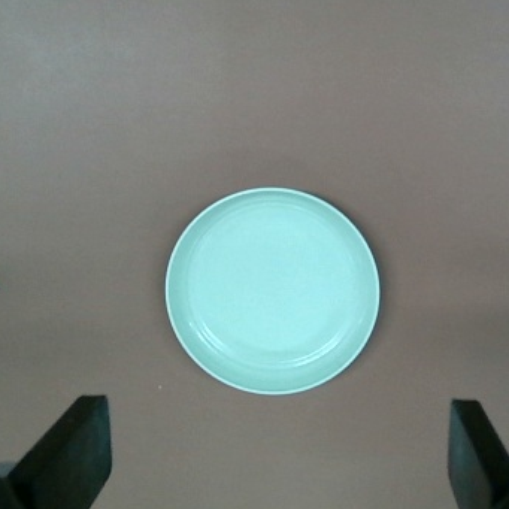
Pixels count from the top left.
[request] How far do I shift left or right to line up with the green plate seen at column 272, row 291? [centimeters] Round it.
[reply] Should be 3 centimeters to the left.
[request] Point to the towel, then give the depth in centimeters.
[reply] The camera can't see the towel from here.
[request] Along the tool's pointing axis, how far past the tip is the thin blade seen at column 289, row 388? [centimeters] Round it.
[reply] I can't tell, because I don't see any thin blade.
